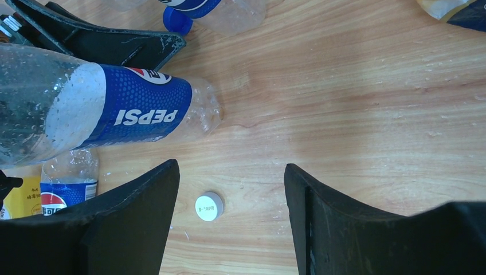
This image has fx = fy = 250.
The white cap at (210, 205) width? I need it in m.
~0.031 m

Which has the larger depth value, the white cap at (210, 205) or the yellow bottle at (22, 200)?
the yellow bottle

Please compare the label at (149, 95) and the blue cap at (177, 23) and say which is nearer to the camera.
the label

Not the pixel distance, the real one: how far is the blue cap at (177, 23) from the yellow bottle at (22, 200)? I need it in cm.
~38.8 cm

